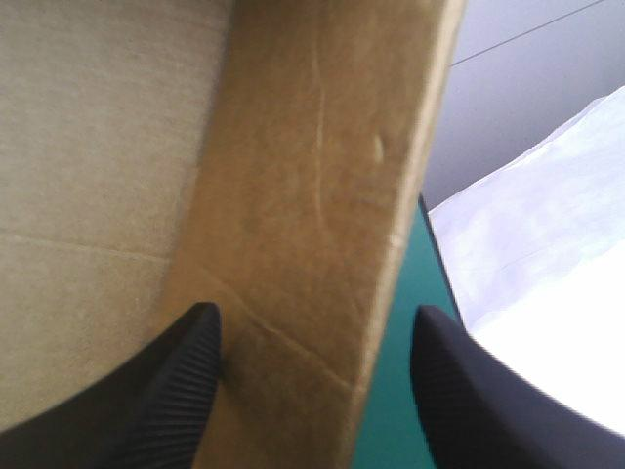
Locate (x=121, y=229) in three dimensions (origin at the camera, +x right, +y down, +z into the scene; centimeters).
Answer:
(-7.1, 0.6, 18.2)

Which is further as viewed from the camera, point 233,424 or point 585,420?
point 233,424

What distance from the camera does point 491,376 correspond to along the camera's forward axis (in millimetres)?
86

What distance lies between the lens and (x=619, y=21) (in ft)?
1.238

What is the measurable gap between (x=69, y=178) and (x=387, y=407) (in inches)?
6.35

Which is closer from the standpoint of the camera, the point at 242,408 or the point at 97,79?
the point at 242,408

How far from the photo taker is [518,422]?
0.237 feet

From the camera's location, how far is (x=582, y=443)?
0.218 feet

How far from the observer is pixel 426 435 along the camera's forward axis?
111 mm

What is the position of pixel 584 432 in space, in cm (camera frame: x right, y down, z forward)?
(3.9, 3.2, 7.0)

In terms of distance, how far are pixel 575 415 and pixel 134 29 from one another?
0.572 feet

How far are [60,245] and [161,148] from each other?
5.1 centimetres

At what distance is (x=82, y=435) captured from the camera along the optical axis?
6.5 centimetres

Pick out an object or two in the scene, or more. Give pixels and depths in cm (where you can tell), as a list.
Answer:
- box [312,147]
- teal-green cover [391,411]: 21.6 cm

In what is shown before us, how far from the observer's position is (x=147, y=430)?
0.073 meters

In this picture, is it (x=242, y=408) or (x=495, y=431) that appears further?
(x=242, y=408)

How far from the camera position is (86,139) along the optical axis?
0.575 ft

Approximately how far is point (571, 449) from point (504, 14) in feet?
1.167
